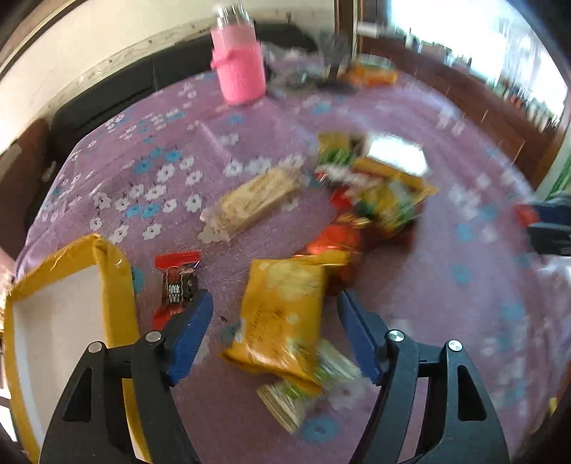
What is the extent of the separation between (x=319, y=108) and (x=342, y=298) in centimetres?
28.8

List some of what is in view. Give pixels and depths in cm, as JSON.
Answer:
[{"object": "green-white packet", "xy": [305, 396], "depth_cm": 10.8}, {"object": "long biscuit pack", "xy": [253, 200], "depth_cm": 18.4}, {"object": "yellow-rimmed box", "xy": [114, 296], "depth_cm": 12.4}, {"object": "small red candy packet", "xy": [177, 282], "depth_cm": 14.4}, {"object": "yellow cracker packet", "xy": [282, 314], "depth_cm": 10.2}]

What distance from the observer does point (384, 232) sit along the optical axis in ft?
0.48

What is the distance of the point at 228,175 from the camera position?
21.7 centimetres

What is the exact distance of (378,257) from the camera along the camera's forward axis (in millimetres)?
157

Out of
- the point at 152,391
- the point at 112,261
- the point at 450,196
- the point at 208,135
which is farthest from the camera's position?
the point at 208,135

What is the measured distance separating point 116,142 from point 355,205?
16.93 inches

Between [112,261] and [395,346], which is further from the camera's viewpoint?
[112,261]

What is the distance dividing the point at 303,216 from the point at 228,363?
127 millimetres

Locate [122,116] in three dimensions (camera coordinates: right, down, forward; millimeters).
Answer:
(-378, -292, 392)

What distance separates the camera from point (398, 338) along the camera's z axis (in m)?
0.07

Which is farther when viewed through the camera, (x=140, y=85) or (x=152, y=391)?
(x=140, y=85)

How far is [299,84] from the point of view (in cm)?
33.3

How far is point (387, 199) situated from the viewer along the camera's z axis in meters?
0.15

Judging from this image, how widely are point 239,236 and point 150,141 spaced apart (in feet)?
0.84

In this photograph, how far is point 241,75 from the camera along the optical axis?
27.5 centimetres

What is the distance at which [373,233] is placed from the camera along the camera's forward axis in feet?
0.48

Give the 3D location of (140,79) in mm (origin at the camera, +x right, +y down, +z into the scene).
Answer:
(-789, -911, 869)
